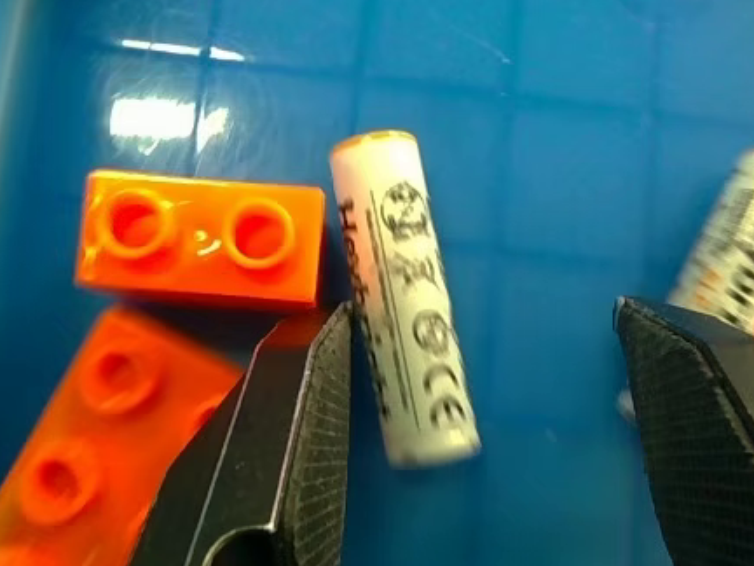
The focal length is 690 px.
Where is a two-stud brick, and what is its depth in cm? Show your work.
Pixel: (201, 241)
Opposite edges: (81, 230), (321, 250)
Apparent size = √((321 − 81)² + (250 − 230)²) = 241 px
Real size ≈ 3.2 cm
Distance from the camera = focal length × real size ÷ apparent size = 690 × 3.2 ÷ 241 = 9.2 cm
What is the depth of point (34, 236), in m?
0.109
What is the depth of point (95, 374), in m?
0.092
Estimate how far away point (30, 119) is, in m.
0.112
